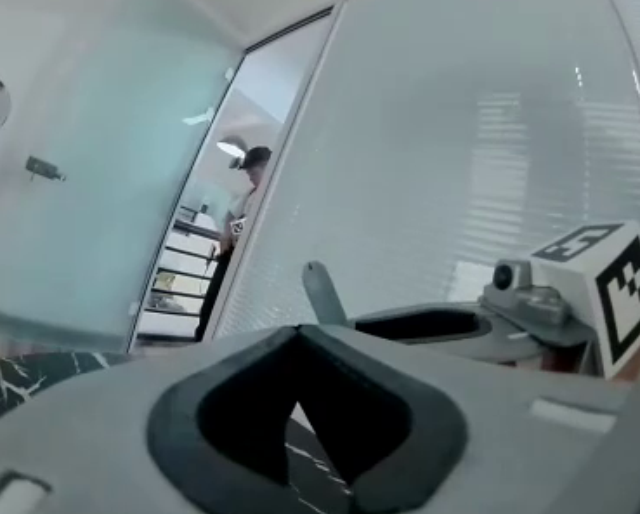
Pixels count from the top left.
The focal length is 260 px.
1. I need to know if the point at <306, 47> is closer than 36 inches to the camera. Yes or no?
no
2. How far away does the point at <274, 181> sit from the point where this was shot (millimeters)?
around 980 millimeters
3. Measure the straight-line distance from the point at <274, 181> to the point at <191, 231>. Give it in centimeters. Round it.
around 153 centimeters
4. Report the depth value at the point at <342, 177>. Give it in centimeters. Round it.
around 79 centimeters
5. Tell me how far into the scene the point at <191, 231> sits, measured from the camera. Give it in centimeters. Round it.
around 217 centimeters
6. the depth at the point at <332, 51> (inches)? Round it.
around 37 inches
